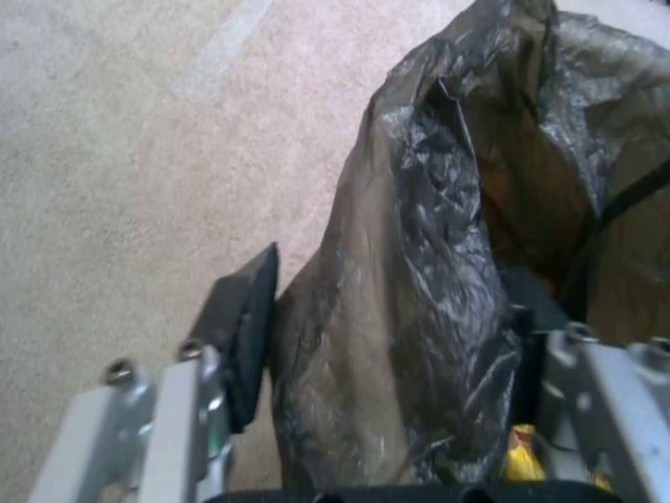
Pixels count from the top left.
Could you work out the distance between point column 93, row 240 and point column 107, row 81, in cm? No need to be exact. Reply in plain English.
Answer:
Around 15 centimeters.
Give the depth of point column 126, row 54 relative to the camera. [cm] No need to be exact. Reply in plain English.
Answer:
Estimated at 41 centimeters.
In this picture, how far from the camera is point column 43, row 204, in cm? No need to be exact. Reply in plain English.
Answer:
34 centimeters from the camera.
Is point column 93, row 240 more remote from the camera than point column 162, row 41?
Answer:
Nope.
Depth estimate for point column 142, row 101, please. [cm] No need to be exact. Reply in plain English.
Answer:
It's about 40 centimeters away.
